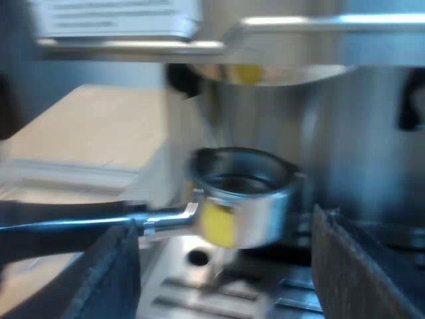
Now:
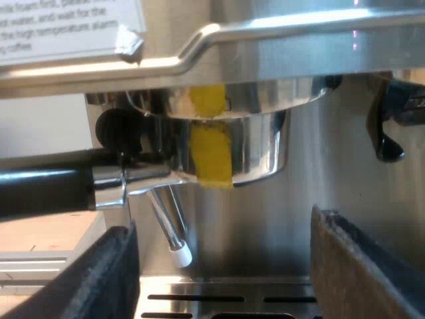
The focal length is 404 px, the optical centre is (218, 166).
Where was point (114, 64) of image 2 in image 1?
[175, 43]
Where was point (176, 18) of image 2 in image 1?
[225, 11]
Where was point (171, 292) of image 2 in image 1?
hidden
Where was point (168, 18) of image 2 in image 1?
[219, 11]
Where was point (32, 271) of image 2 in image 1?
[105, 180]
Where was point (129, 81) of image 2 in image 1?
[186, 57]
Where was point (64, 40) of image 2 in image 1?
[138, 21]
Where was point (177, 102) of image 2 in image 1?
[225, 70]
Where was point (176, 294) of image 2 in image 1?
hidden
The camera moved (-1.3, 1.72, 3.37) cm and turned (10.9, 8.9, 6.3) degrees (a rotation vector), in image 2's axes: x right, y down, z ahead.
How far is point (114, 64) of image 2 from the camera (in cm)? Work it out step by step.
Same point in image 1: (175, 43)
Lens distortion: small
Corrected for the turn = (175, 43) rotated by (-10.9, -8.9, -6.3) degrees = (104, 130)
Shift in y = 130 − 64 = 66 px
Pixels from centre = 130 − 166 = -36 px
Depth = (focal length × move down − pixels from centre × move ahead) ÷ shift = (404 × 1.72 − (-36) × 3.37) ÷ 66 = (694.88 − (-121.32)) ÷ 66 = 816.2 ÷ 66 = 12.4 cm
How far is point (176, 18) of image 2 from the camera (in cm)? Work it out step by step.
Same point in image 1: (225, 11)
Lens distortion: small
Corrected for the turn = (225, 11) rotated by (-10.9, -8.9, -6.3) degrees = (151, 96)
Shift in y = 96 − 18 = 78 px
Pixels from centre = 96 − 166 = -70 px
Depth = (focal length × move down − pixels from centre × move ahead) ÷ shift = (404 × 1.72 − (-70) × 3.37) ÷ 78 = (694.88 − (-235.9)) ÷ 78 = 930.78 ÷ 78 = 11.9 cm
